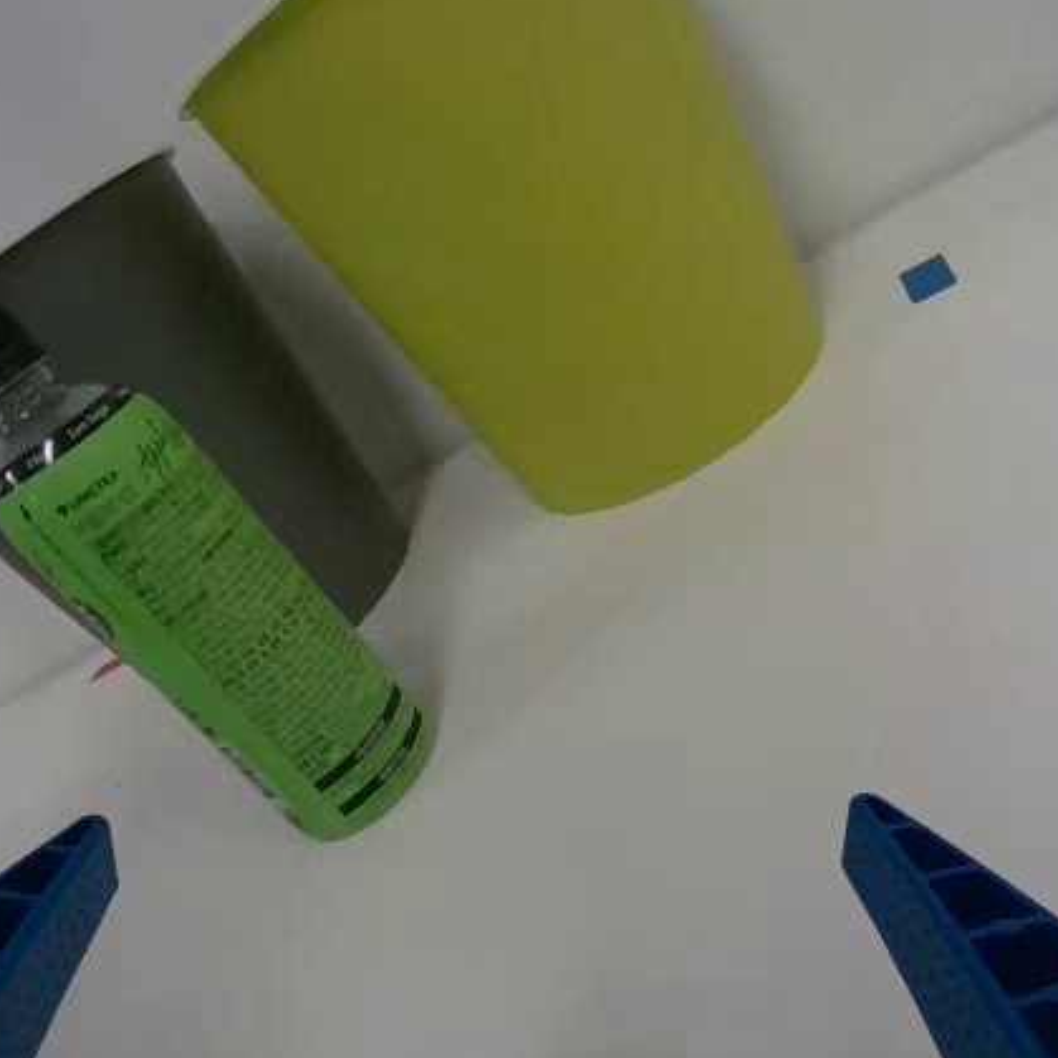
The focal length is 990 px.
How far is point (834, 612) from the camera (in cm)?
29.1
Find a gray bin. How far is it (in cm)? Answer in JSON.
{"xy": [185, 382], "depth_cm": 43.6}
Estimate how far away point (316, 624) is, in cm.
33.4
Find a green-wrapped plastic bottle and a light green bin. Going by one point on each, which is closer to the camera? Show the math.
Green-wrapped plastic bottle: pixel (210, 607), depth ~ 31.1 cm
Light green bin: pixel (523, 152), depth ~ 34.7 cm
Depths: 31.1 < 34.7
Answer: green-wrapped plastic bottle
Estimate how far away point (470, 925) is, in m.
0.279
